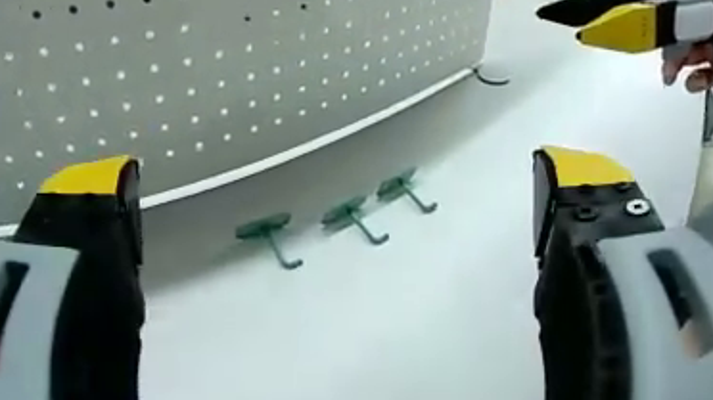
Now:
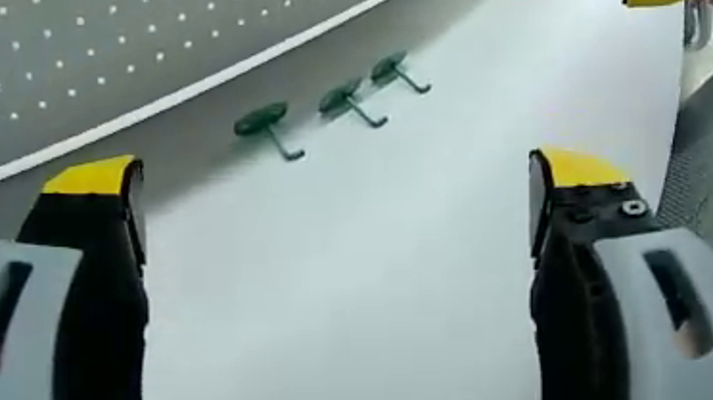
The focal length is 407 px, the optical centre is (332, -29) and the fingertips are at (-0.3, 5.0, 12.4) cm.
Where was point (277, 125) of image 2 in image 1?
[279, 233]
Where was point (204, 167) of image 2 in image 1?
[201, 265]
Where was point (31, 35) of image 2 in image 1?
[36, 86]
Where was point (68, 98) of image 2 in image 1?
[66, 153]
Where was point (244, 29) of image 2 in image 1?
[254, 112]
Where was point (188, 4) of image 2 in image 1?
[199, 80]
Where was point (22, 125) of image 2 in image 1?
[16, 171]
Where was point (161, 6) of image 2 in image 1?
[171, 79]
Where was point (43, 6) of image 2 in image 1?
[50, 60]
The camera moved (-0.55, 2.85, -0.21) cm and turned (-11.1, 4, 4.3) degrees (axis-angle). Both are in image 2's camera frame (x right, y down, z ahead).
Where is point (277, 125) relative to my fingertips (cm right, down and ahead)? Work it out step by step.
Match in image 1: (279, 233)
Lens distortion: too large to triangulate
Depth ≈ 29.6 cm
Right of the camera ≈ -4.2 cm
Down from the camera ≈ 11.9 cm
From the fingertips = (right, down, depth) - fingertips = (-4.2, 11.9, 29.6) - (-0.3, 5.0, 12.4) = (-3.9, 6.9, 17.2) cm
Would closing now pinch that exact spot? no
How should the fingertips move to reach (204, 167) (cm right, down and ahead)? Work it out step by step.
Match in image 1: (201, 265)
Lens distortion: too large to triangulate
Depth ≈ 25.4 cm
Right of the camera ≈ -9.1 cm
Down from the camera ≈ 13.9 cm
From the fingertips = (right, down, depth) - fingertips = (-9.1, 13.9, 25.4) - (-0.3, 5.0, 12.4) = (-8.8, 8.9, 13.0) cm
Would closing now pinch that exact spot? no
